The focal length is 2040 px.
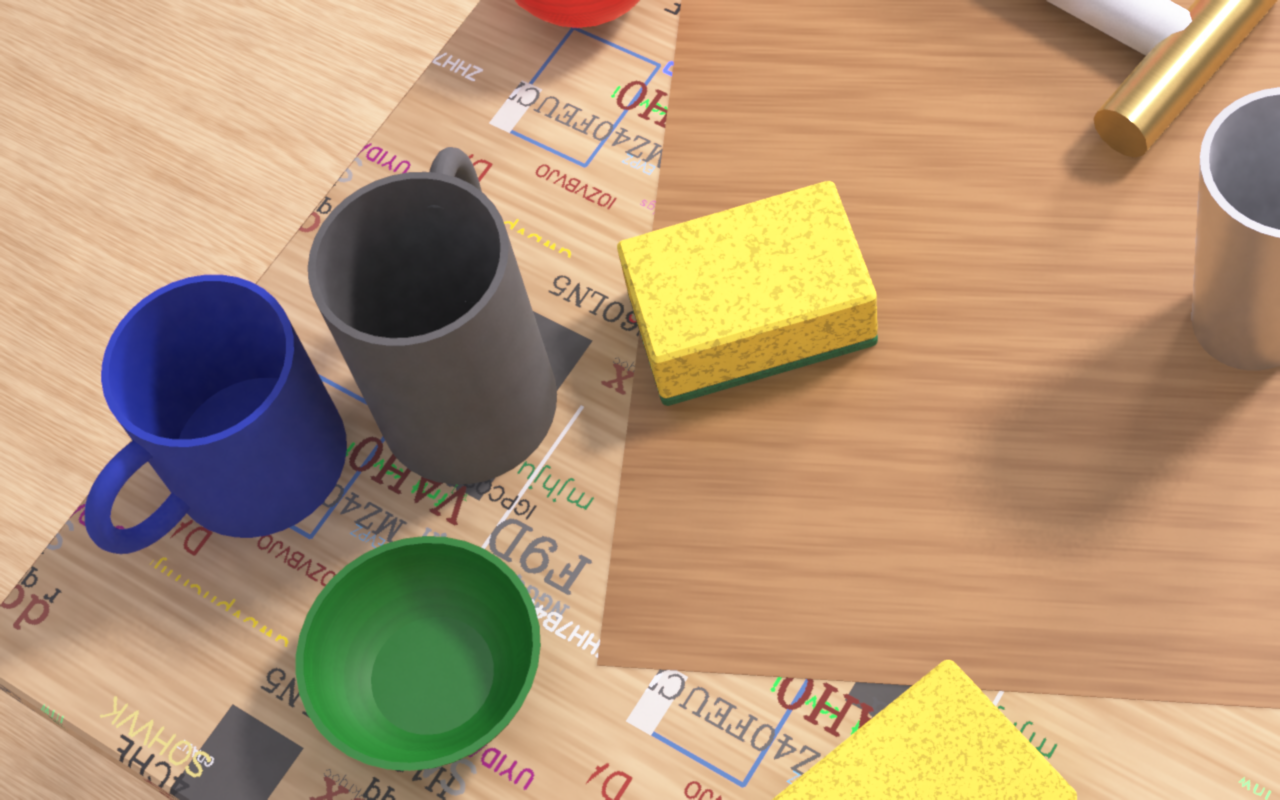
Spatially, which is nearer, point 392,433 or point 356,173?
point 392,433

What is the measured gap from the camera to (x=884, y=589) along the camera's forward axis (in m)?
0.789

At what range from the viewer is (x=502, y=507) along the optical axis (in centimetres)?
82.6

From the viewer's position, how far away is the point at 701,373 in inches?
32.34

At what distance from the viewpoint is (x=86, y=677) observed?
0.812 meters

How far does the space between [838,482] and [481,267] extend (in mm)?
167

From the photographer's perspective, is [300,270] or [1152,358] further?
[300,270]

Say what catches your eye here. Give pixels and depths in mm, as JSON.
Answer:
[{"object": "bowl", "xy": [418, 653], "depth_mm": 796}, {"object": "mug", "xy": [205, 388], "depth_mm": 856}]

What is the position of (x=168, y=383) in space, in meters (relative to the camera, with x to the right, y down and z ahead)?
(-0.193, -0.007, 0.834)

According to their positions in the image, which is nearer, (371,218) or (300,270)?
(371,218)

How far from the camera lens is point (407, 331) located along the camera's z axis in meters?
0.850

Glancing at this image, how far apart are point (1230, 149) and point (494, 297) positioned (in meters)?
0.279

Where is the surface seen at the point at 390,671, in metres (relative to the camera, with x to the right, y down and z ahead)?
(-0.097, 0.106, 0.794)

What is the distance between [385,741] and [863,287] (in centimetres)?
25.7

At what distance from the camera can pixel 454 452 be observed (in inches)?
31.80

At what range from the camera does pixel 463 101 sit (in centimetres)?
92.6

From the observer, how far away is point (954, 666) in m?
0.744

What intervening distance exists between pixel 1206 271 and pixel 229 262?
1.194 meters
